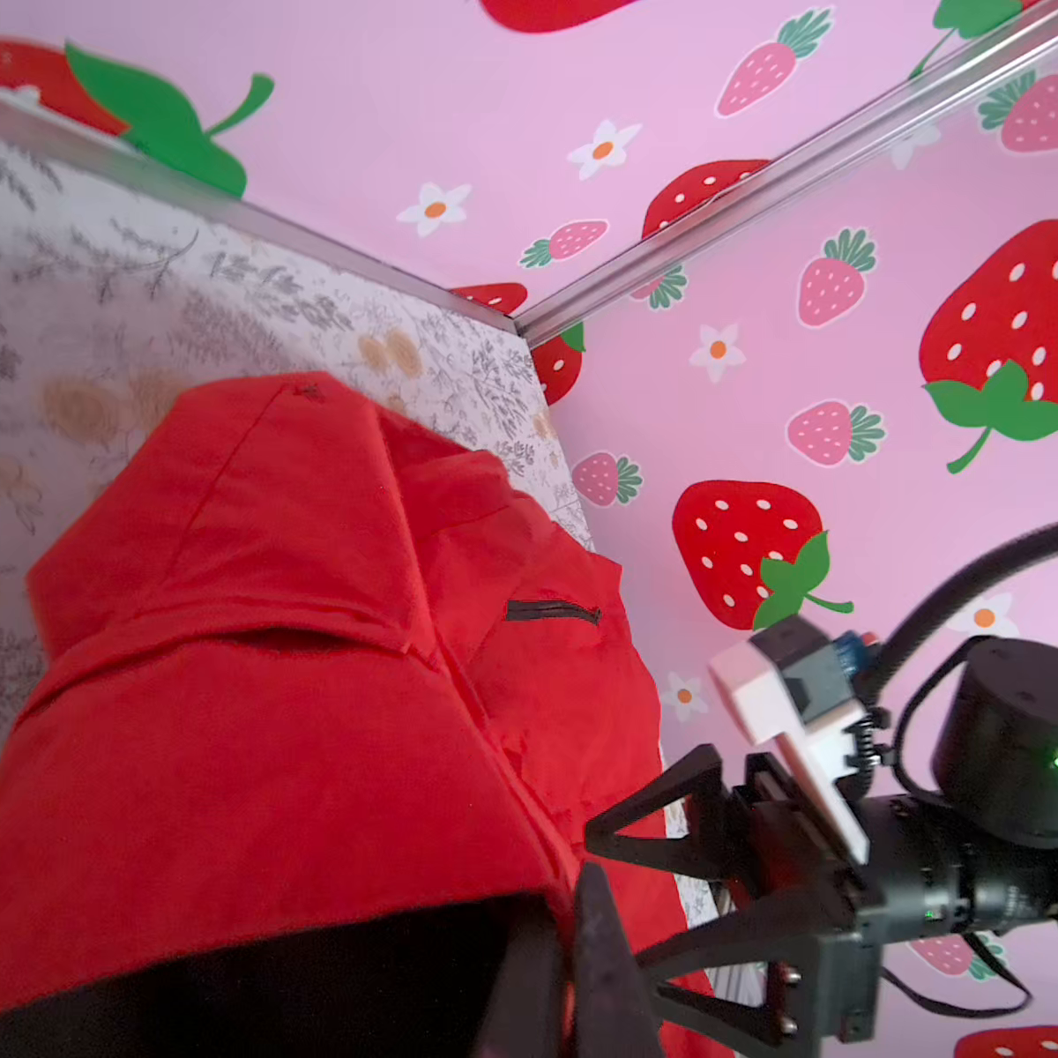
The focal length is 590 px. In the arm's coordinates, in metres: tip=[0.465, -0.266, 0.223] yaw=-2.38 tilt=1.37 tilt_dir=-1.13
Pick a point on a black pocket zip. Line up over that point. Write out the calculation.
Black pocket zip: at (567, 607)
Going straight down, the gripper lands at: (10, 980)
Error right in the image ~ 0.221 m
Error up in the image ~ 0.240 m
Image right, in the arm's axes = (cos(yaw), sin(yaw)) = (cos(-2.38), sin(-2.38)) = (-0.724, -0.690)
Image up, in the arm's axes = (-sin(yaw), cos(yaw)) = (0.690, -0.724)
Move = error right * image right + error up * image up = 0.221 * (-0.724, -0.690) + 0.240 * (0.690, -0.724) = (0.006, -0.326) m
Target = tip + move = (0.465, -0.266) + (0.006, -0.326) = (0.471, -0.592) m
Distance to move = sqrt(0.006**2 + (-0.326)**2) = 0.326 m
Lined up before moving (within 0.02 m)? 0.326 >= 0.02, so no
